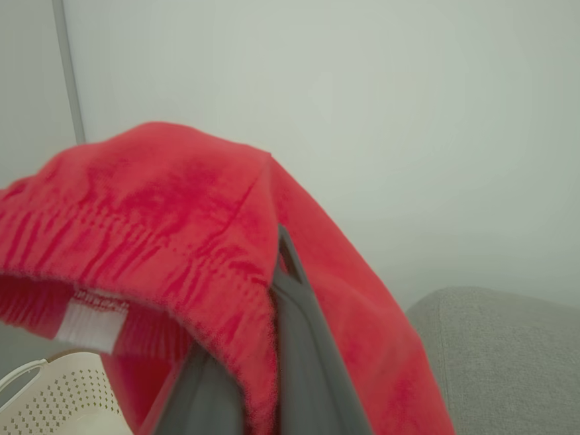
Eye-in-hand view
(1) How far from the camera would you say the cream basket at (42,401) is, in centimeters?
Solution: 49 centimeters.
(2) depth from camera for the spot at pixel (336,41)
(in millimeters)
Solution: 643 millimeters.
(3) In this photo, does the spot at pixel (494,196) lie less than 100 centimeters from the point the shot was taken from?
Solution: Yep.
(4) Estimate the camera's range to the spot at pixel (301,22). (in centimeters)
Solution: 65 centimeters.
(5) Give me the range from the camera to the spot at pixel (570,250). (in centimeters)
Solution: 68 centimeters.
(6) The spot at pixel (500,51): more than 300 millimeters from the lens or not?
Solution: Yep.
